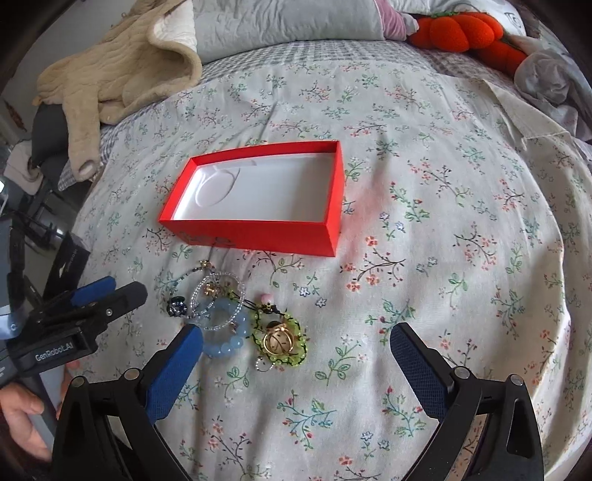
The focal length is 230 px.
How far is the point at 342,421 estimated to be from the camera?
148mm

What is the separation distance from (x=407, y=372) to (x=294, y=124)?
0.33 metres

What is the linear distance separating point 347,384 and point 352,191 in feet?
0.62

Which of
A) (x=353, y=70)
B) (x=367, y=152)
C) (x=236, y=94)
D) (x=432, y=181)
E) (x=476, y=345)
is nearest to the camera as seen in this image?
(x=476, y=345)

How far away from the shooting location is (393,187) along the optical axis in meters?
0.22

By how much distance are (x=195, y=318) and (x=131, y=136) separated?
590 mm

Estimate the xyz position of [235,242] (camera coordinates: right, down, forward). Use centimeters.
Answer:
(-6.2, -1.8, 22.1)

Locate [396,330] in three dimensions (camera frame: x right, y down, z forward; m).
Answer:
(0.048, 0.034, 0.100)

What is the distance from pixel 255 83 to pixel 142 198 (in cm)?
30.5

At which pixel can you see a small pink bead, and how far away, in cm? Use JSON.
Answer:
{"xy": [265, 297], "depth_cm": 20.1}

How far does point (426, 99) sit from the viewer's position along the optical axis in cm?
27.4

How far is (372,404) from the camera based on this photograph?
5.95 inches

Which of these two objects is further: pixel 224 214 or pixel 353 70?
pixel 353 70

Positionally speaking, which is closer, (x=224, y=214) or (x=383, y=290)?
(x=383, y=290)

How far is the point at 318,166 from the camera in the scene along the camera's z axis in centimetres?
19.9

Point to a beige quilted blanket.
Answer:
[122, 70]

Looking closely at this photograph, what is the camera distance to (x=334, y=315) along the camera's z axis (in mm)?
187

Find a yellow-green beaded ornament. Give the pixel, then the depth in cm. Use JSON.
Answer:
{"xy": [279, 342], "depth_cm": 18.5}

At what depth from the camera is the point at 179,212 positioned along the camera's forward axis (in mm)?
227

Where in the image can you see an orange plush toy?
[457, 31]

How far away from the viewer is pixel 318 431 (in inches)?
5.85
